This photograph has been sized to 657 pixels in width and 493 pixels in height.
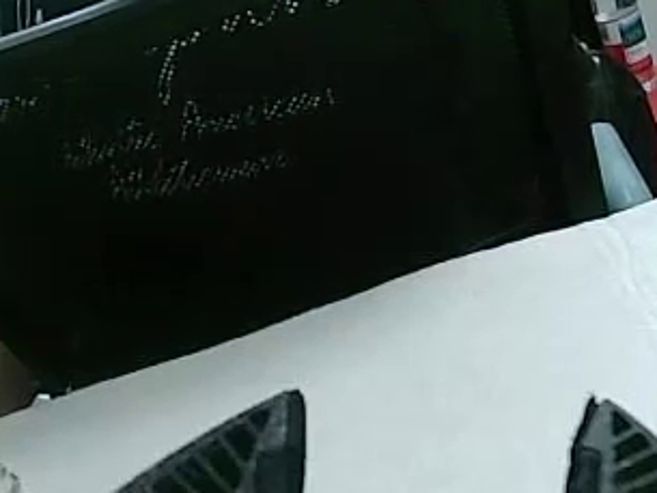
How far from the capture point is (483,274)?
1.531 feet

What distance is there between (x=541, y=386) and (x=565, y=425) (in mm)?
27

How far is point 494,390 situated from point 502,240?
0.325m

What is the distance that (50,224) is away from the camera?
617 millimetres

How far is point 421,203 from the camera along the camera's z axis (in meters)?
0.652

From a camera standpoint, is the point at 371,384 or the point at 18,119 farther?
the point at 18,119

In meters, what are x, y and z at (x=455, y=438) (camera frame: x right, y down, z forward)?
(0.048, 0.073, 0.367)

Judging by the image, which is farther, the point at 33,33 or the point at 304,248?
the point at 304,248

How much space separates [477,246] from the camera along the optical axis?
696mm

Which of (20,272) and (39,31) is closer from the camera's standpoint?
(39,31)

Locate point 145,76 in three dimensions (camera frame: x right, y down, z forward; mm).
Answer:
(-100, -93, 536)

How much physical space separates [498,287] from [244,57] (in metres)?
0.197

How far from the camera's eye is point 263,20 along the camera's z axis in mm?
524

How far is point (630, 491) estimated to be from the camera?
0.349ft

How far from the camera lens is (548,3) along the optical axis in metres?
0.561

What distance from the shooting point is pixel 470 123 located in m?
0.619

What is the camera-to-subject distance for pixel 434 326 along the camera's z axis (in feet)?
1.452

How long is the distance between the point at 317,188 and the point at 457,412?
0.266 meters

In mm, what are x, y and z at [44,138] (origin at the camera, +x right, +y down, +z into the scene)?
(-162, -61, 562)

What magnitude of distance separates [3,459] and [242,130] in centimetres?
22.8

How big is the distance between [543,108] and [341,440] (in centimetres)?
31.4
